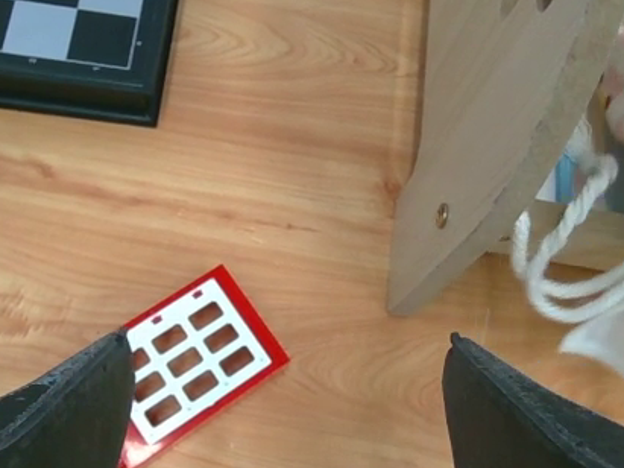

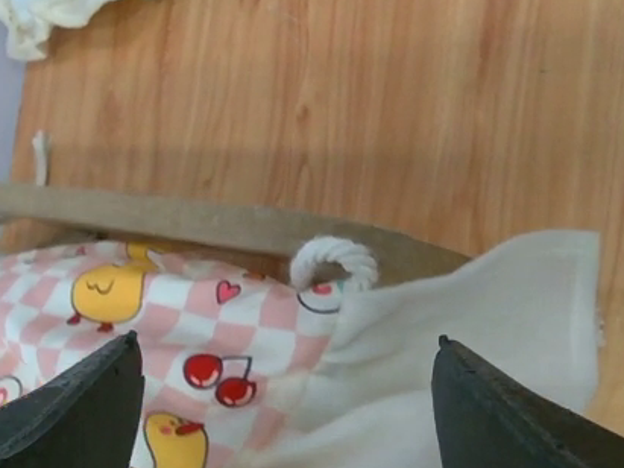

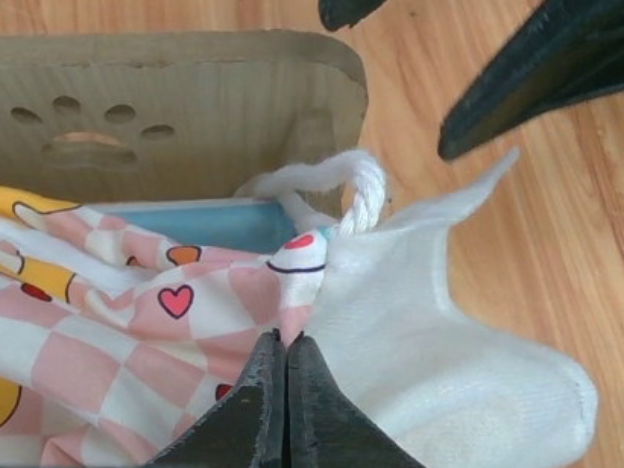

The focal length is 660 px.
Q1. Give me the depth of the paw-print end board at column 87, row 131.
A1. approx. 24.1 centimeters

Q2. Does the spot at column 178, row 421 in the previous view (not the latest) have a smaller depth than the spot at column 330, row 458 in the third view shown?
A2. no

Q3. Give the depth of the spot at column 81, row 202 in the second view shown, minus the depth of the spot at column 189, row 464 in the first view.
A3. -8.0 centimeters

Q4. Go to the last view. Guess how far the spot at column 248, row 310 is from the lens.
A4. approx. 15.1 centimeters

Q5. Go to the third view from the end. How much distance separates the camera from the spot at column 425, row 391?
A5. approx. 37.2 centimeters

